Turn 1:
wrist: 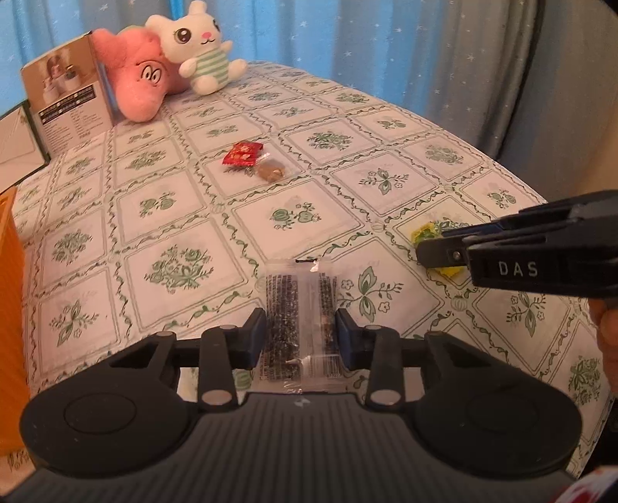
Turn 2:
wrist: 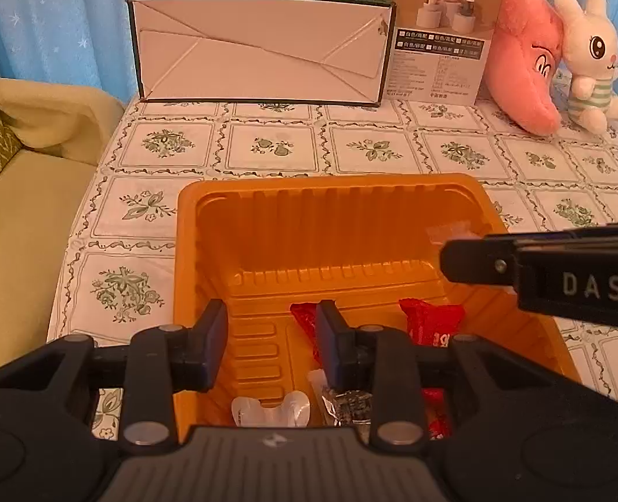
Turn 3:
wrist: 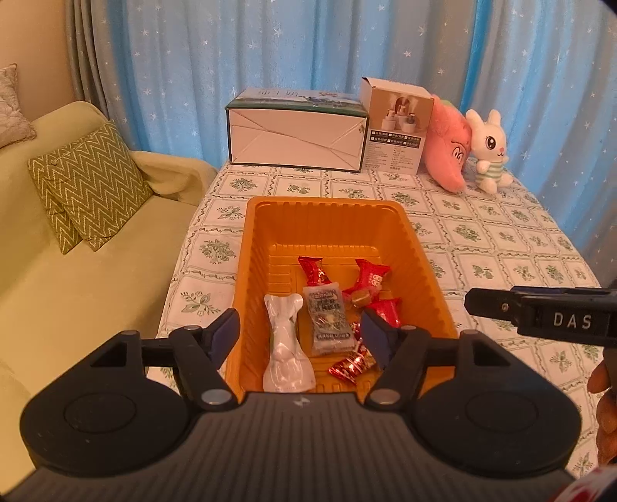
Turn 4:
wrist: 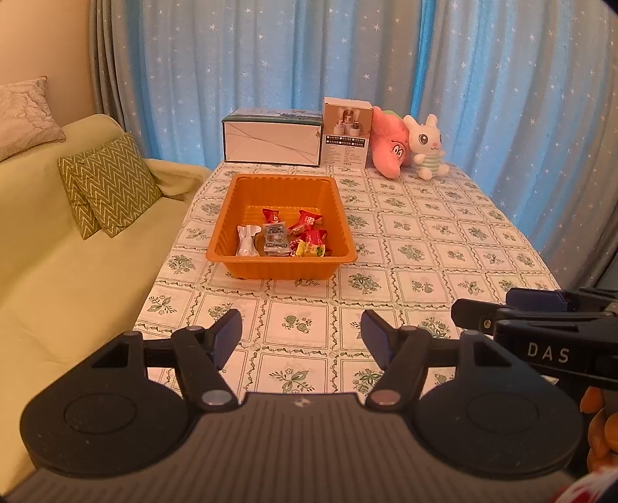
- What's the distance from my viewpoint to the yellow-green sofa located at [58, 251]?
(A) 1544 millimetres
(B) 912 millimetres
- (B) 912 millimetres
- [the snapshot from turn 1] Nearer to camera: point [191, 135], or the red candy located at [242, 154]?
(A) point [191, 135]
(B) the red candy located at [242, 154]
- (B) the red candy located at [242, 154]
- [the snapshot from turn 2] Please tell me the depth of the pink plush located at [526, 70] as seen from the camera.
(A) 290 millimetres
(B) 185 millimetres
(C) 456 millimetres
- (C) 456 millimetres
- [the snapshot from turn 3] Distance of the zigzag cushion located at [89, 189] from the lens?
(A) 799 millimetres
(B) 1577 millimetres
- (A) 799 millimetres
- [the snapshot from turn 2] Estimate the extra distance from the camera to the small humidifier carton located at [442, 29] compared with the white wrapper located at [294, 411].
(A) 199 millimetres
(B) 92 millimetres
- (A) 199 millimetres
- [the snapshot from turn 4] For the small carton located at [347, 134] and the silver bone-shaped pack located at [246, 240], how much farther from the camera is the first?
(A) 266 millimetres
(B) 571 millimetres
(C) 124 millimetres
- (A) 266 millimetres
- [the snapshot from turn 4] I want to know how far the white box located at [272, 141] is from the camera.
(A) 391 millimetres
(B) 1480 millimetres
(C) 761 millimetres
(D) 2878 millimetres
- (C) 761 millimetres
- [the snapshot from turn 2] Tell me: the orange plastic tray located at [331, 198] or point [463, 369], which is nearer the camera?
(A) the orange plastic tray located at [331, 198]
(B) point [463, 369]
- (B) point [463, 369]
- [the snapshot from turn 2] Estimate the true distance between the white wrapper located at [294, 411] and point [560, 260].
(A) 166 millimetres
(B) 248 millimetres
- (A) 166 millimetres
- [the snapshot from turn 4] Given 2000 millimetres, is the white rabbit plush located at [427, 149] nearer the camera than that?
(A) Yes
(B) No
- (A) Yes
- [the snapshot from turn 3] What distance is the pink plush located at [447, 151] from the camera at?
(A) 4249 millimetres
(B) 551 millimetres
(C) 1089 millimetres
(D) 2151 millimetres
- (B) 551 millimetres
